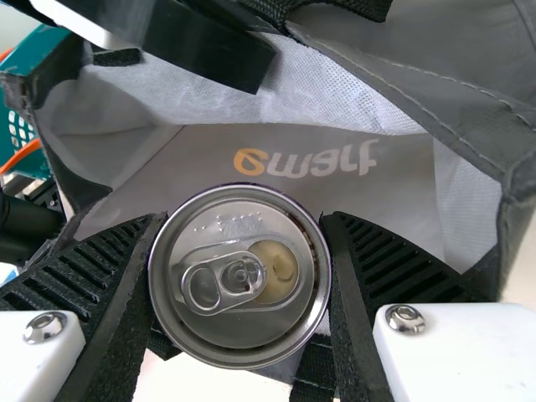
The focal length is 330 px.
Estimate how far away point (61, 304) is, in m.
0.075
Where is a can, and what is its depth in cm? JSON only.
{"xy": [240, 261], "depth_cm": 9.4}
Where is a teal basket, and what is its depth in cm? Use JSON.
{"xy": [27, 56], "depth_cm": 61.0}
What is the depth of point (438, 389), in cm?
5.2
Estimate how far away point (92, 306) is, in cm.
7.4
